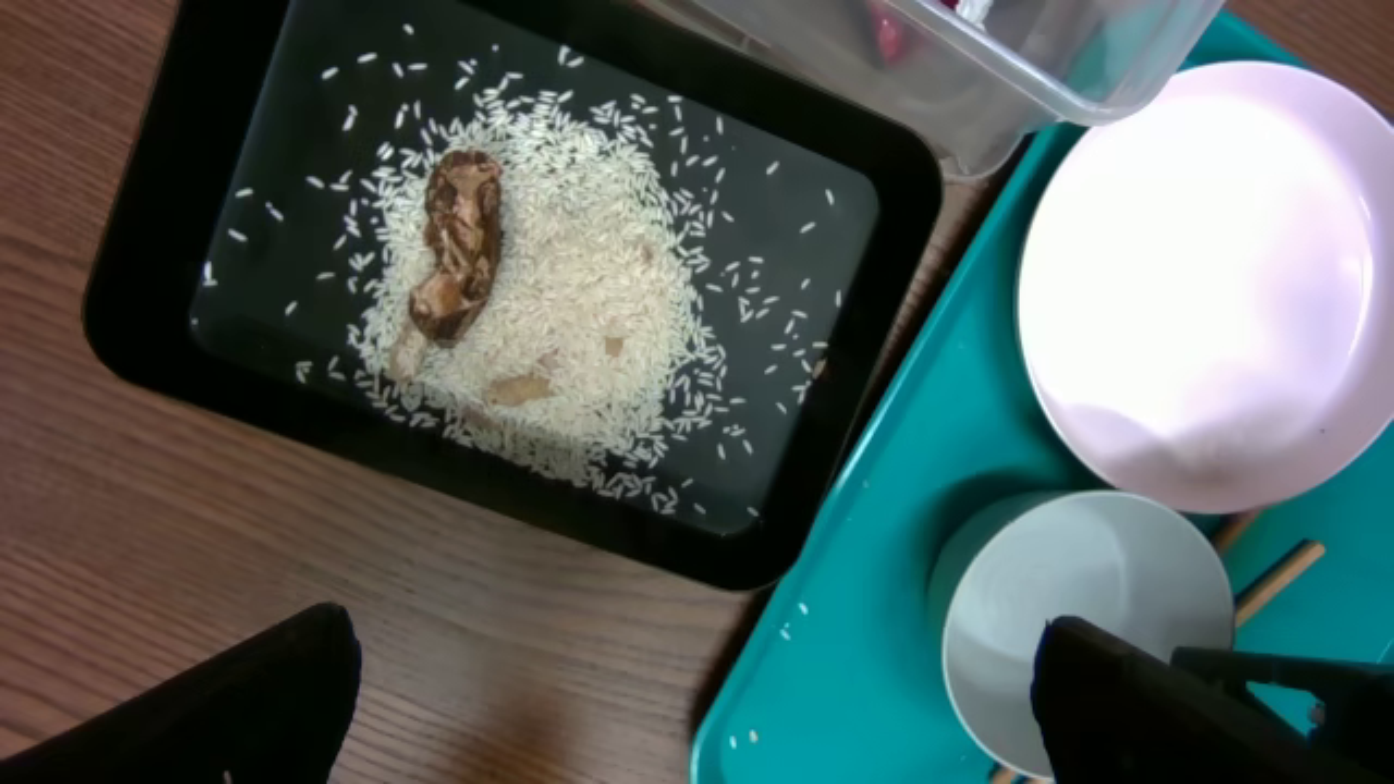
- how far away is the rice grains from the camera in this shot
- 0.288m.
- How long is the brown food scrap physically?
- 0.073m.
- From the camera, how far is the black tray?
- 0.256m.
